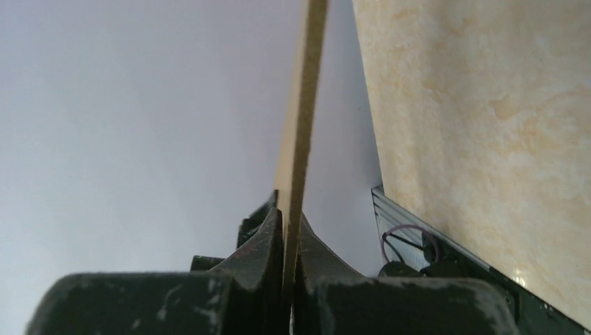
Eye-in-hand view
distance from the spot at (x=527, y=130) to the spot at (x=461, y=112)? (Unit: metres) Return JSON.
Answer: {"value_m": 0.095}
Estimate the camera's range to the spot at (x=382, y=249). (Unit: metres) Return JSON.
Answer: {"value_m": 0.812}
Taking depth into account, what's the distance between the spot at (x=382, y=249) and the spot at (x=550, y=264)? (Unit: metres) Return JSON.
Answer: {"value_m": 0.478}
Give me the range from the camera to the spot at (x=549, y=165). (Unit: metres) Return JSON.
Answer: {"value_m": 0.313}
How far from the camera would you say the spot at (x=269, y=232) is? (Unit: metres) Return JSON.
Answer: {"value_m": 0.106}
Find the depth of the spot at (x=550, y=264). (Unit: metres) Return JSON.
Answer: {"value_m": 0.349}
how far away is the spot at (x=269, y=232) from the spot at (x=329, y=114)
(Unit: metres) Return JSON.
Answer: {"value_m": 0.613}
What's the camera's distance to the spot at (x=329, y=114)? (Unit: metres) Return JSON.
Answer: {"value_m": 0.694}
